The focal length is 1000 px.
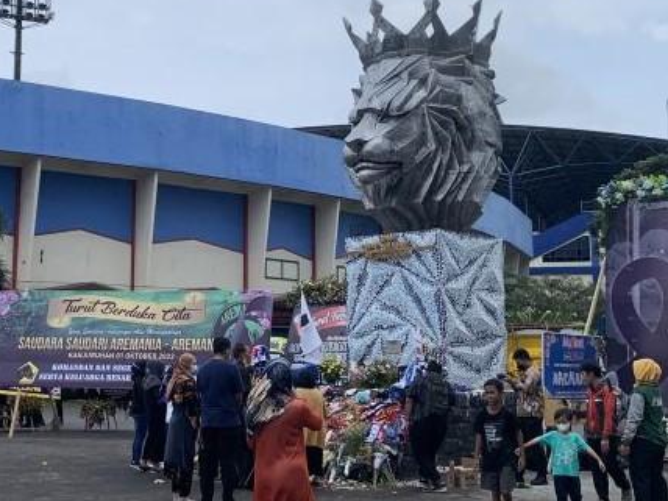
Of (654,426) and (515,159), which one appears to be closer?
(654,426)

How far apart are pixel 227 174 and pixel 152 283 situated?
210 inches

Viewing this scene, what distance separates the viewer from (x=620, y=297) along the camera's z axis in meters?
14.1

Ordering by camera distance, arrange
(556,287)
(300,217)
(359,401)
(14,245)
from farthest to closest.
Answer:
1. (556,287)
2. (300,217)
3. (14,245)
4. (359,401)

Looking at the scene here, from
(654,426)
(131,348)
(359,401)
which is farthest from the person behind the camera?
(131,348)

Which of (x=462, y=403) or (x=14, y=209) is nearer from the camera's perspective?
(x=462, y=403)

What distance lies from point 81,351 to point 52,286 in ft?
61.6

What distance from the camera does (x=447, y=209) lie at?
14.0 metres

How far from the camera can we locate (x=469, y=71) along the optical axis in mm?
14300

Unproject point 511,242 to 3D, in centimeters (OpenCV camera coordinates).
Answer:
(1035, -46, 5859)

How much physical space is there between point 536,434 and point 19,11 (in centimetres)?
4639

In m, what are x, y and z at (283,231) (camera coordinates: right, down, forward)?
(-2.28, -0.84, 44.91)

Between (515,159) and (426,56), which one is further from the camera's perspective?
(515,159)

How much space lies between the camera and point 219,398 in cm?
949

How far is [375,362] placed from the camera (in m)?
13.4

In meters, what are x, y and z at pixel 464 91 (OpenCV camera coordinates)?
(1.84, -2.25, 14.10)

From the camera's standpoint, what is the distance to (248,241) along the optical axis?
43246 millimetres

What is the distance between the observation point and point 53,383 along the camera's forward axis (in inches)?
776

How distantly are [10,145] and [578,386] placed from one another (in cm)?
2643

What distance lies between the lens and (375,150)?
13.9m

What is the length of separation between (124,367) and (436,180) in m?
8.73

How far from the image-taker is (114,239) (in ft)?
130

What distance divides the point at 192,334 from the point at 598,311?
25.8 feet
